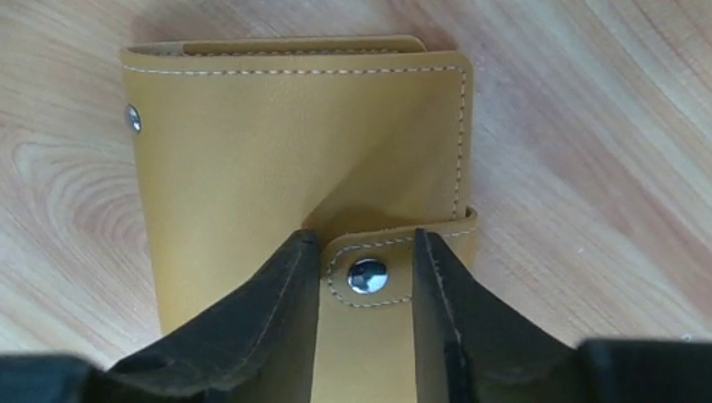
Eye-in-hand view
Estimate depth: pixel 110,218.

Pixel 110,218 sits about 0.169 metres away.

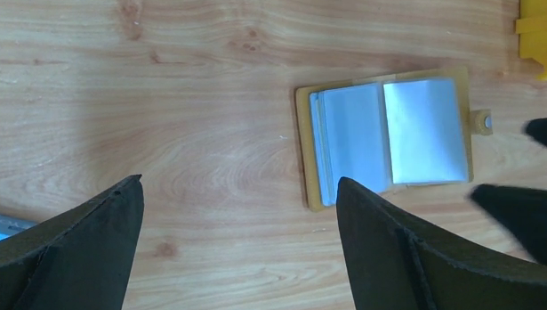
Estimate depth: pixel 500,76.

Pixel 500,76 sits about 0.412 metres away.

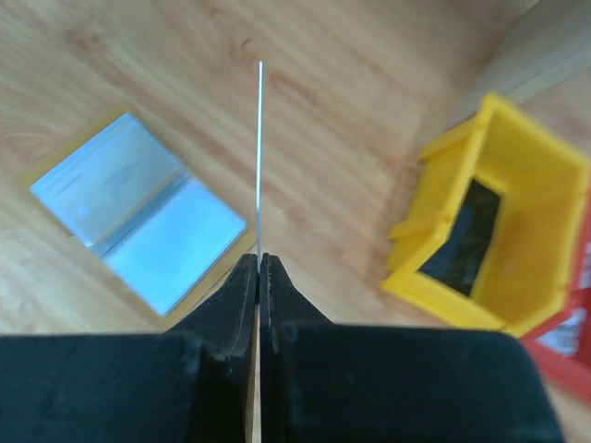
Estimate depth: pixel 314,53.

Pixel 314,53 sits about 0.385 metres away.

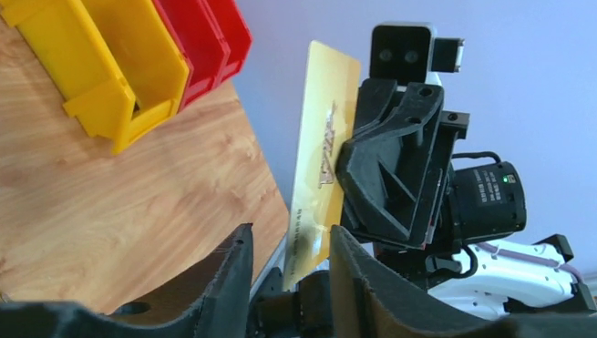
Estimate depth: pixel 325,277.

Pixel 325,277 sits about 0.514 metres away.

